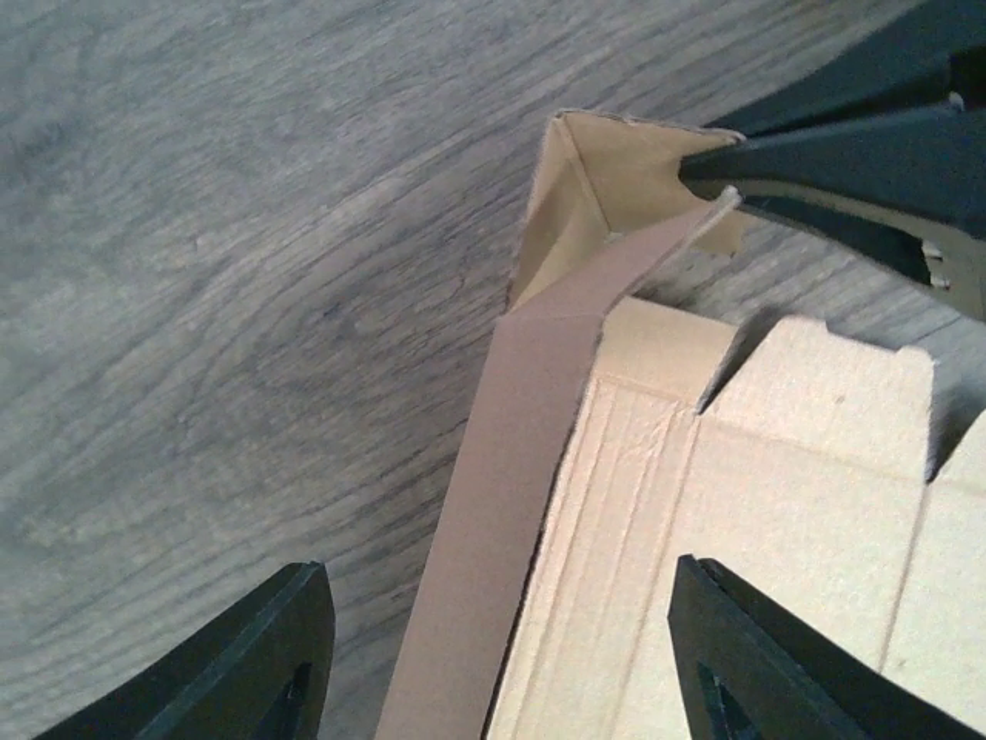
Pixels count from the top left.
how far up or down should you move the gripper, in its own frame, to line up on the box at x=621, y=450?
Down 2.1 inches.
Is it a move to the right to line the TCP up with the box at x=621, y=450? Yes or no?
Yes
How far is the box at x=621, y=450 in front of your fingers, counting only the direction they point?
Roughly 5.0 inches.
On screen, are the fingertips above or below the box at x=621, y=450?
Below.
